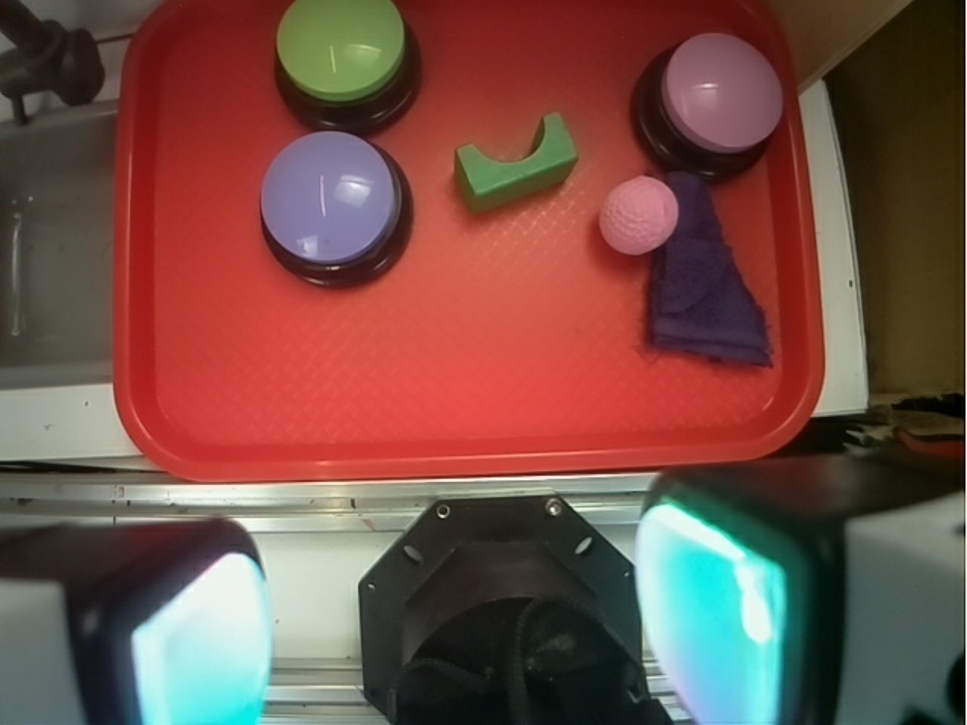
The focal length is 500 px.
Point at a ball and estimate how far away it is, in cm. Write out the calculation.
Pixel: (638, 215)
Edge pixels: (609, 245), (666, 187)
Apparent span = sqrt((666 - 609)^2 + (245 - 187)^2) = 81 px
Physical span: about 4.2 cm
Distance = focal length * physical span / apparent span = 500 * 4.2 / 81 = 25.9 cm
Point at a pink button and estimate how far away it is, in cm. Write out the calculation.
Pixel: (718, 92)
Edge pixels: (676, 48), (766, 138)
Apparent span = sqrt((766 - 676)^2 + (138 - 48)^2) = 127 px
Physical span: about 7.0 cm
Distance = focal length * physical span / apparent span = 500 * 7.0 / 127 = 27.6 cm
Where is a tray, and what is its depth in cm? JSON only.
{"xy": [452, 440], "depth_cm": 29.4}
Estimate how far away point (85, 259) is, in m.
0.30
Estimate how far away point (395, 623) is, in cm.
26.6
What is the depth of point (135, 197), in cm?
28.7
